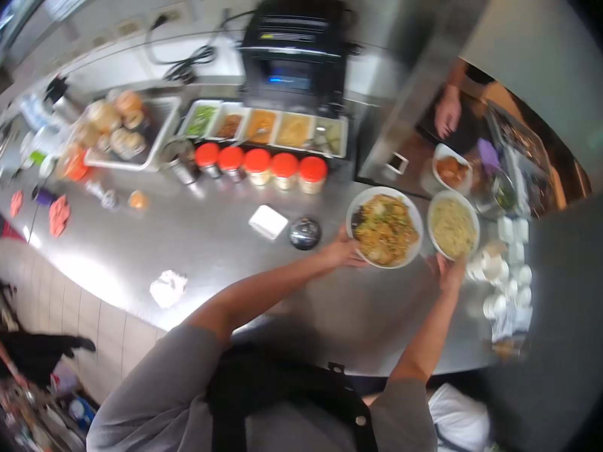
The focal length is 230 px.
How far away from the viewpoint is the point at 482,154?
2.145 feet

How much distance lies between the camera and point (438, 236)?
0.553 meters

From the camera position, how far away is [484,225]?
697 millimetres

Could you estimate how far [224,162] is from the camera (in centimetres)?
54.9

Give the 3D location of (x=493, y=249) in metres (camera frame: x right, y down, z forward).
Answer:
(0.606, 0.076, 0.538)

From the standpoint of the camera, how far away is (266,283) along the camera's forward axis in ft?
1.202

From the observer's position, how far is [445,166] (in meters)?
0.598

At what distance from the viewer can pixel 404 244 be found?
0.538 metres

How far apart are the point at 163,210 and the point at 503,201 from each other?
116.0cm

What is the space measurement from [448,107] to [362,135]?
32.5 centimetres

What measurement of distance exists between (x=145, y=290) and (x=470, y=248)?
3.088 ft

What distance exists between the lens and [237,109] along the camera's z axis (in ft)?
1.936

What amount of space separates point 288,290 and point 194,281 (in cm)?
29.6

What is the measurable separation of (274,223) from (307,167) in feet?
0.509

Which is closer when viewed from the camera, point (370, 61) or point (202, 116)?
point (370, 61)

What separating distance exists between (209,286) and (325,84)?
0.525m

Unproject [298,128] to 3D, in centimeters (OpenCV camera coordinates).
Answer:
(-0.5, -26.2, 58.3)

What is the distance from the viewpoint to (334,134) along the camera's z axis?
0.612 metres

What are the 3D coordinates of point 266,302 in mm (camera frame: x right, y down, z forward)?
(-57, 128, 372)
